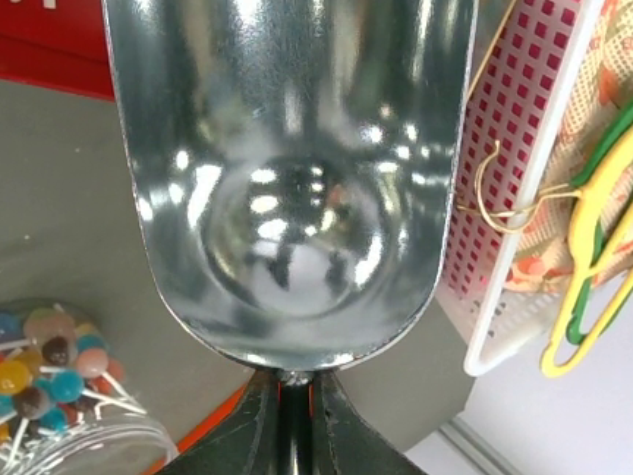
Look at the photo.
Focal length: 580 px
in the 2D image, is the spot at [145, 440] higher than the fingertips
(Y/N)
N

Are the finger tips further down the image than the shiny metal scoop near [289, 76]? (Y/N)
Y

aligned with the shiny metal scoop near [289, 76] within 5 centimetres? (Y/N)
N

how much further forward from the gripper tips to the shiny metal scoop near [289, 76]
1.2 centimetres

